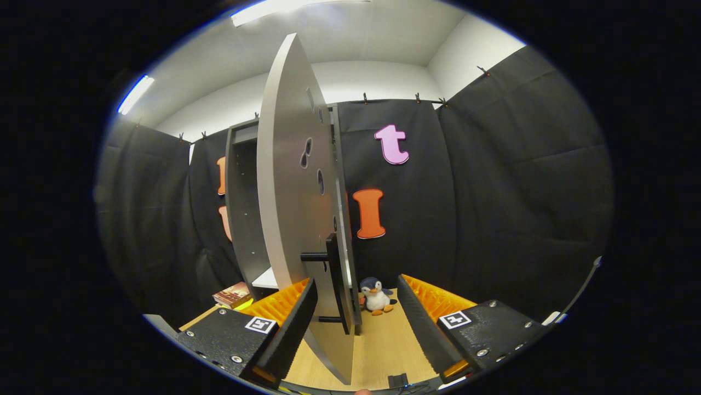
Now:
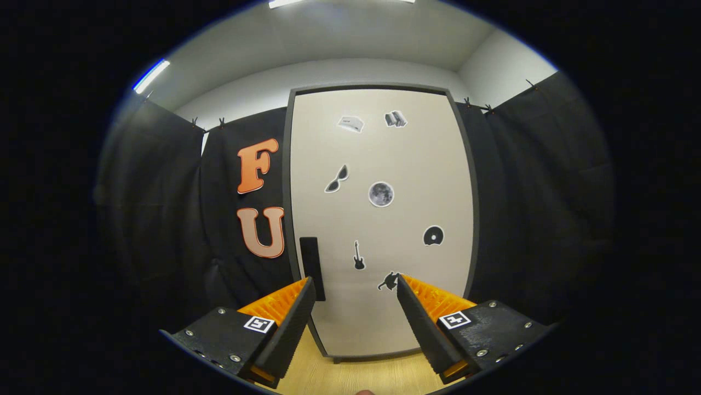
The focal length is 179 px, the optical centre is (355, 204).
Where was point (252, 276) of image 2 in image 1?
[233, 261]
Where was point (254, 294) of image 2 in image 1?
[235, 277]
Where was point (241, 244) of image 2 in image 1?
[223, 236]
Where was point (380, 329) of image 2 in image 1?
hidden
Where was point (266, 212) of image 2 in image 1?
hidden
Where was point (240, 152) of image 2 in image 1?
[218, 161]
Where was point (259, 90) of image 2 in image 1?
[234, 102]
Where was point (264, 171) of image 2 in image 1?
hidden
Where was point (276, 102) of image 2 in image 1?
[247, 113]
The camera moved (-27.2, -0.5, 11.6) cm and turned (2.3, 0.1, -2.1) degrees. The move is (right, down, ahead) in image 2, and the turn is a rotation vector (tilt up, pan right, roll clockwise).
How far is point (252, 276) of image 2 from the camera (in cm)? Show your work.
Same point in image 1: (233, 261)
Lens distortion: too large to triangulate
Depth ≈ 82.2 cm
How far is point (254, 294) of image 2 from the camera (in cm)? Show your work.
Same point in image 1: (235, 277)
Lens distortion: too large to triangulate
Depth ≈ 81.8 cm
